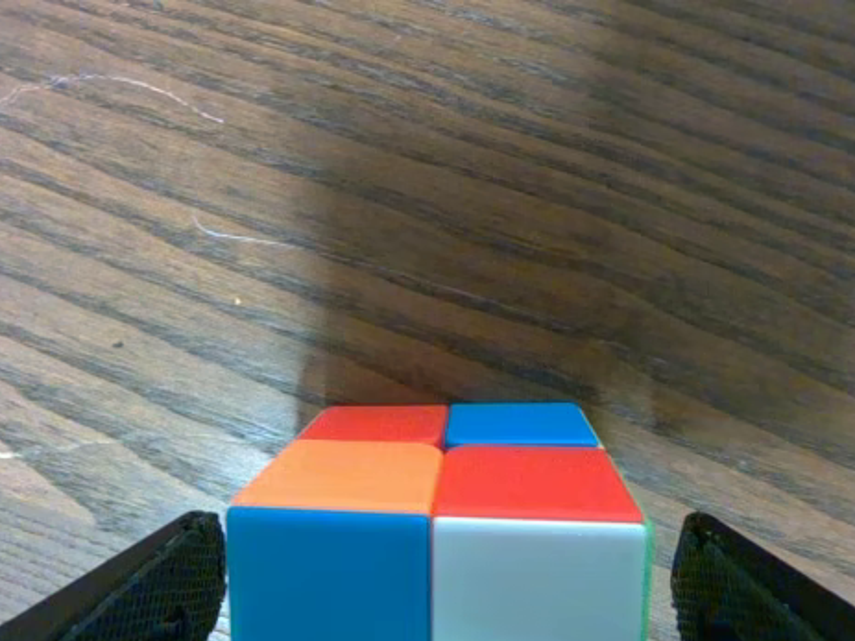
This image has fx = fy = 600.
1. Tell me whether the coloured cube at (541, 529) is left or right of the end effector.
right
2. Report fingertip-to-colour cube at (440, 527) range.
2.7 cm
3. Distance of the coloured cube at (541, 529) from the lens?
6.9 cm
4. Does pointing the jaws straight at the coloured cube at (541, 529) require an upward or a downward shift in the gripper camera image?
up
